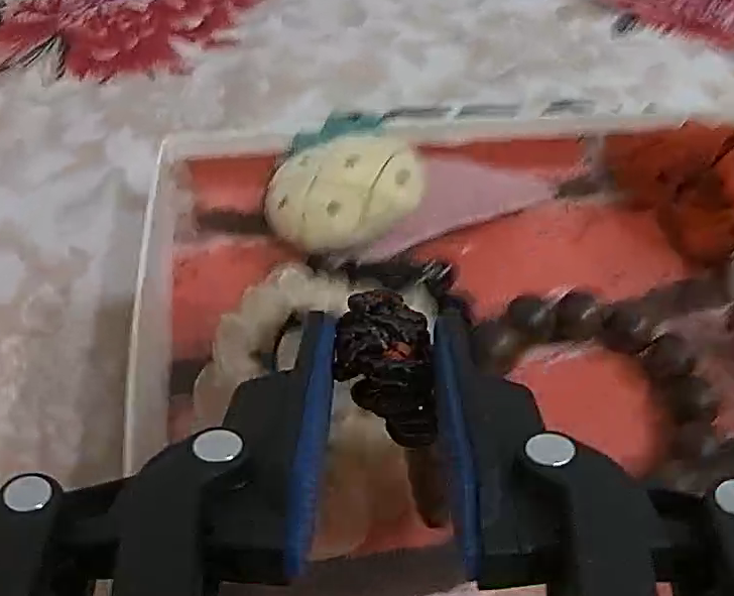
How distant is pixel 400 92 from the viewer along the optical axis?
0.360 meters

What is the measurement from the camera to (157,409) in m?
0.182

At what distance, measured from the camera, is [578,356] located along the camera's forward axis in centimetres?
22.0

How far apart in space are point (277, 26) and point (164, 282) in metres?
0.288

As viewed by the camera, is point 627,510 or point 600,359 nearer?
point 627,510

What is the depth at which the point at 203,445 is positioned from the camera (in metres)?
0.082

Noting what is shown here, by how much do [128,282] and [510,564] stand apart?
20.4cm

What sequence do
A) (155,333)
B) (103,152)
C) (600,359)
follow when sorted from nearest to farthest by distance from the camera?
1. (155,333)
2. (600,359)
3. (103,152)

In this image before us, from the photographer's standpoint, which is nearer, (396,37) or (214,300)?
(214,300)

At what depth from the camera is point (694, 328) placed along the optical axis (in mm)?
229

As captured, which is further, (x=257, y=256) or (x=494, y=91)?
(x=494, y=91)

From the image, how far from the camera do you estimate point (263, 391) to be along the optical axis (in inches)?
3.85

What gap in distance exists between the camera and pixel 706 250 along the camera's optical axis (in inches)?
9.81

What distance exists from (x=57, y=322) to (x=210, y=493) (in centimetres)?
17.3

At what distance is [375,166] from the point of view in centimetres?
22.7

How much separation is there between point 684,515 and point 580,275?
0.188 metres

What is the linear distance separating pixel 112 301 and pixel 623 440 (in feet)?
0.629

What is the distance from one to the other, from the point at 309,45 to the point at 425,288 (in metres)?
0.261

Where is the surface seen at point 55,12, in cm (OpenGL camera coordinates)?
(-27.6, 23.5, -45.2)

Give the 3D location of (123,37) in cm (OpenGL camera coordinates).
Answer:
(-18.6, 18.8, -41.3)

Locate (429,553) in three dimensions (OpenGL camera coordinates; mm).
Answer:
(17, -74, -167)

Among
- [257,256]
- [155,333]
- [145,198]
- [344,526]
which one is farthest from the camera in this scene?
[145,198]

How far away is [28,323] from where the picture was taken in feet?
0.708
